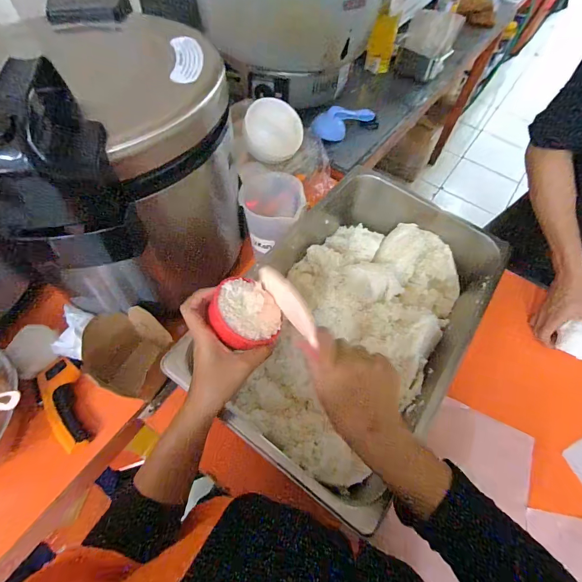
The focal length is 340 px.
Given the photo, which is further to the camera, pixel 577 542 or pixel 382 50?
pixel 382 50

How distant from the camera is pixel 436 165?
2141mm

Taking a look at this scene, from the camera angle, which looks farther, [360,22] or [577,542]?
[360,22]

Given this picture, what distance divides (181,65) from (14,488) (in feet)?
2.013

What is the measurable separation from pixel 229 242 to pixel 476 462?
0.562 m

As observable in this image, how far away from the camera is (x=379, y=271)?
0.593m

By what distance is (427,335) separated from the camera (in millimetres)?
515

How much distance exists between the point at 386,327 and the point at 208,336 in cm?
29.7

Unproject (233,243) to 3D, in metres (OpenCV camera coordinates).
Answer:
(-0.107, -0.087, 0.636)

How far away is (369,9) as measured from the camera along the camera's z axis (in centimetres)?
80.4

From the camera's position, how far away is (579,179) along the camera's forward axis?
639mm

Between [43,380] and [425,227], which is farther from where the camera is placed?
[425,227]

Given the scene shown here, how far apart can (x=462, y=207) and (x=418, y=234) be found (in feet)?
5.949

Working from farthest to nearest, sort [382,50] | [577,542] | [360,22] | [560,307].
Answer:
[382,50] → [360,22] → [560,307] → [577,542]

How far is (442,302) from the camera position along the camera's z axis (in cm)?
65.4

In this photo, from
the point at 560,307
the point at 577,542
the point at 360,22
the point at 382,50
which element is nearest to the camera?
the point at 577,542

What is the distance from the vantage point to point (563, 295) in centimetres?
62.7

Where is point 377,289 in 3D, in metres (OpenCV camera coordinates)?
(0.149, -0.003, 0.590)

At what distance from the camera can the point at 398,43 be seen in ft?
3.671

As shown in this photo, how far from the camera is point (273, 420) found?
512 millimetres

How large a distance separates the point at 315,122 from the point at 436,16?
22.04 inches

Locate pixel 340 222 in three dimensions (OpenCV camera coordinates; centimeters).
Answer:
(10.6, -14.7, 73.8)

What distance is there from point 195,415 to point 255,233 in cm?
34.4
